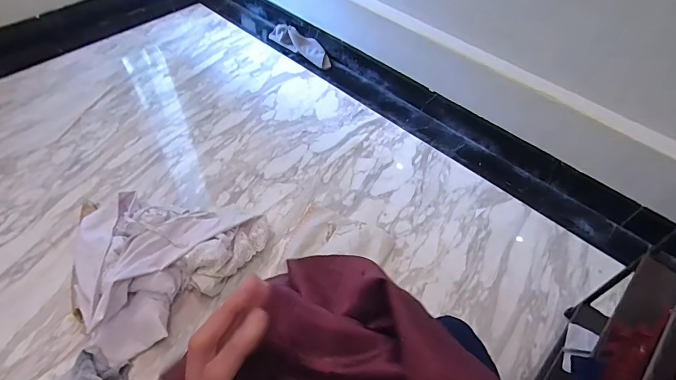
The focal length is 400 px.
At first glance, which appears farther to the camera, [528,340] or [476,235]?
[476,235]

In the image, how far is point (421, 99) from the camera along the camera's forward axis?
1.558m

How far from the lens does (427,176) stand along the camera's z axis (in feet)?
4.539

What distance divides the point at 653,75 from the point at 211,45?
164.9 cm

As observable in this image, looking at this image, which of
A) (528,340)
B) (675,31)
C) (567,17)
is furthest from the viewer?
(567,17)

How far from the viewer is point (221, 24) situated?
5.934 feet

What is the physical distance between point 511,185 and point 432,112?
406mm

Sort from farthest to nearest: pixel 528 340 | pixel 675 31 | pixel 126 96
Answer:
pixel 126 96 > pixel 675 31 > pixel 528 340

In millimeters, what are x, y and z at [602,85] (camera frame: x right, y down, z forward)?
(908, -359, 1365)

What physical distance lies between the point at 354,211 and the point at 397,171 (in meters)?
0.236

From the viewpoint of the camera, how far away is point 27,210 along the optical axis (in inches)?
47.79

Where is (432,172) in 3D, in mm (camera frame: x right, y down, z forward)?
(331, -62, 1395)

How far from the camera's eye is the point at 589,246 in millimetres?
1241

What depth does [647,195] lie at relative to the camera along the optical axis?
4.012 feet

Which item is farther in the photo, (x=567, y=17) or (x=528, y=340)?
(x=567, y=17)

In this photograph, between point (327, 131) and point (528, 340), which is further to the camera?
point (327, 131)

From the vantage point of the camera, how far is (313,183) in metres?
1.344

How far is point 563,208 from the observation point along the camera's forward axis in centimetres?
132.7

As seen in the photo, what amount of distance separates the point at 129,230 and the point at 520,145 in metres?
1.309

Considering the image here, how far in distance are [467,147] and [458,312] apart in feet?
2.093

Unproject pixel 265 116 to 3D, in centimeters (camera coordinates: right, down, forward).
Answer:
(-27.7, -28.3, 152.0)

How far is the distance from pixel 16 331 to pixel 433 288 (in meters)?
1.106

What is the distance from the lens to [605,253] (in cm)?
122.8
